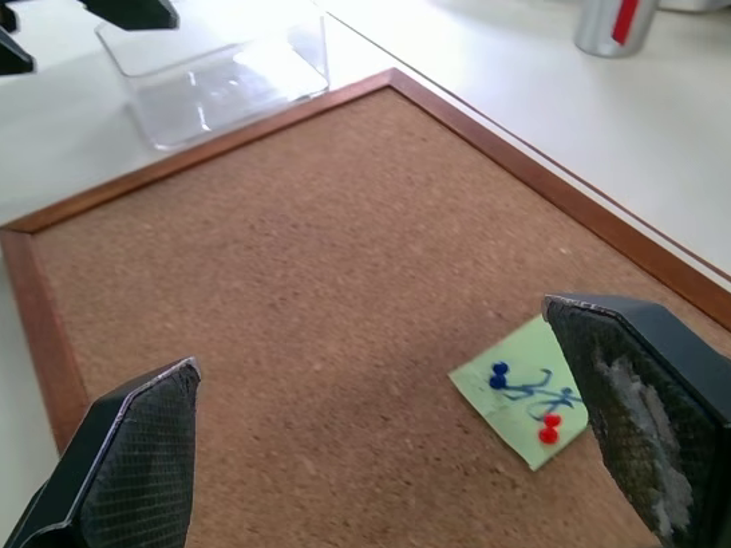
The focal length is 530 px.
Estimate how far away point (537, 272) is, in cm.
27.5
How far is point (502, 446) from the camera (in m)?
0.217
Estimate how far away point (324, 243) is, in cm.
29.2
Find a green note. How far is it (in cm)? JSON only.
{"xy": [541, 387], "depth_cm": 23.3}
